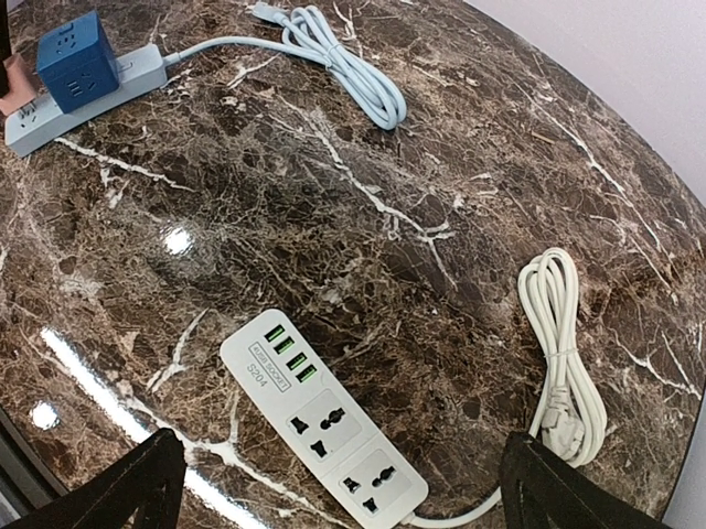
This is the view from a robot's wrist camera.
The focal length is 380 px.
In the wrist camera image, does the white power strip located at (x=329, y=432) need to be moved right or left to be at the blue cube plug?
left
Please state whether the white power strip is down or up from the blue cube plug in the image frame.
down
Would a 0.2 m forward shift leave the gripper's fingertips short of the white power strip? Write 1 for yes and 0 for no.
0
